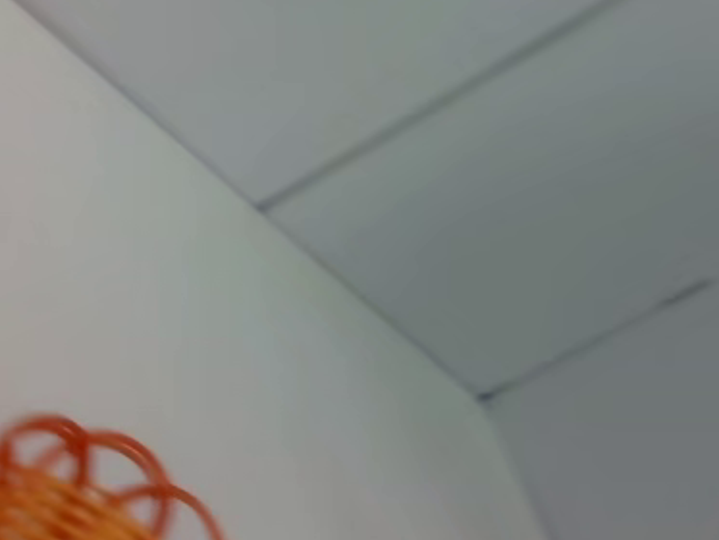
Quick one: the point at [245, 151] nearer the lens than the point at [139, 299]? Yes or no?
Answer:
no
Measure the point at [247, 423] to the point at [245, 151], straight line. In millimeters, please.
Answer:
~188 millimetres
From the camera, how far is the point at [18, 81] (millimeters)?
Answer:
~431 millimetres
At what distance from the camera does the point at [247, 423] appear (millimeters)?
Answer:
~458 millimetres
